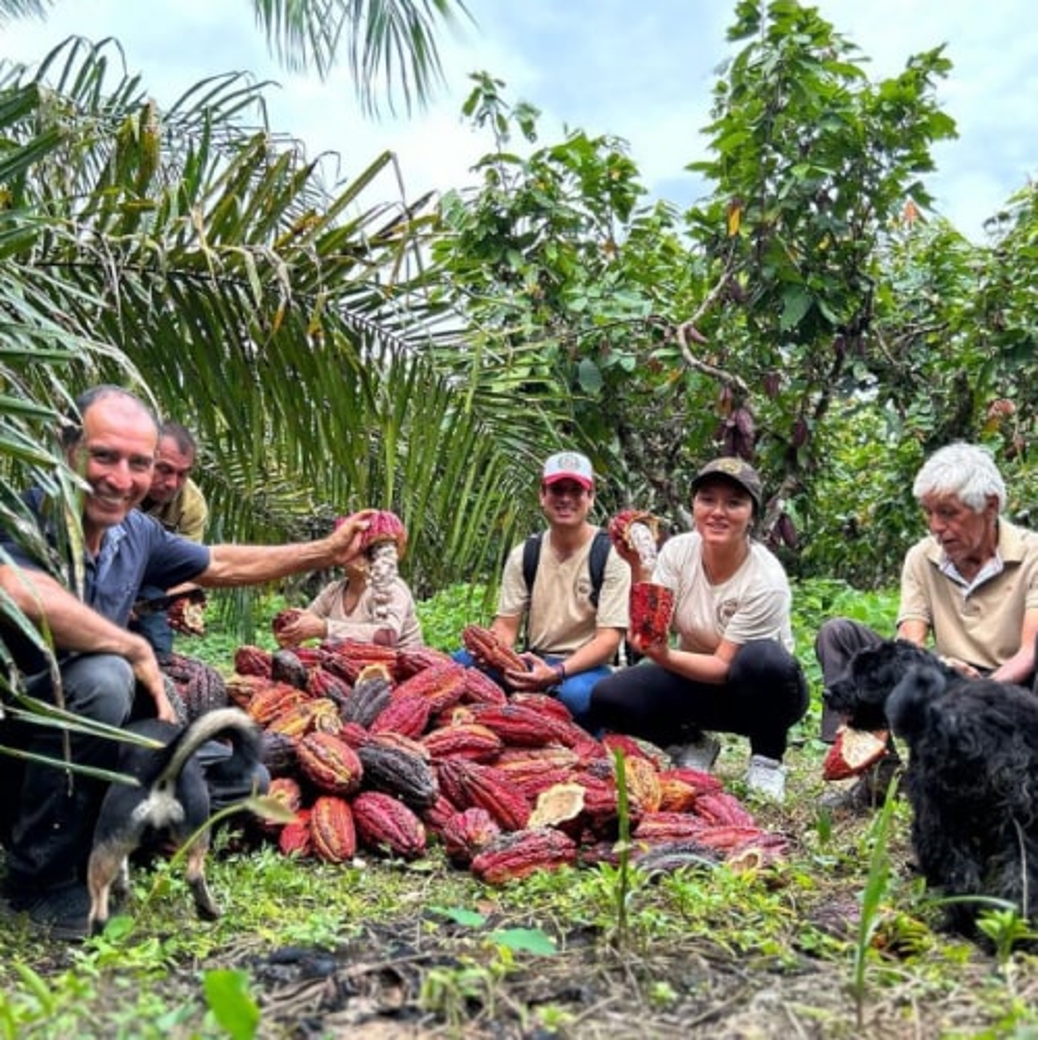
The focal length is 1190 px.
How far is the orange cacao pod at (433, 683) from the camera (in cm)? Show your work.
Edges: (394, 699), (457, 664)
True size ≈ 29.0 cm
Apparent size = √((457 - 394)² + (699 - 664)²) = 72 px
Depth = focal length × true size / apparent size = 1190 × 29.0 / 72 = 479.3 cm
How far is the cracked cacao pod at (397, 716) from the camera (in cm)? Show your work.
Edges: (374, 721), (430, 721)
True size ≈ 21.4 cm
Apparent size = 430 - 374 = 56 px
Depth = focal length × true size / apparent size = 1190 × 21.4 / 56 = 454.8 cm
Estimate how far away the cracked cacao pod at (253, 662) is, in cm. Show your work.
Edges: (233, 662), (271, 662)
True size ≈ 16.3 cm
Apparent size = 271 - 233 = 38 px
Depth = focal length × true size / apparent size = 1190 × 16.3 / 38 = 510.4 cm
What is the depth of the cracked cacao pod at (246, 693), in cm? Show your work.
Edges: (225, 683), (271, 684)
True size ≈ 18.2 cm
Apparent size = √((271 - 225)² + (684 - 683)²) = 46 px
Depth = focal length × true size / apparent size = 1190 × 18.2 / 46 = 470.8 cm
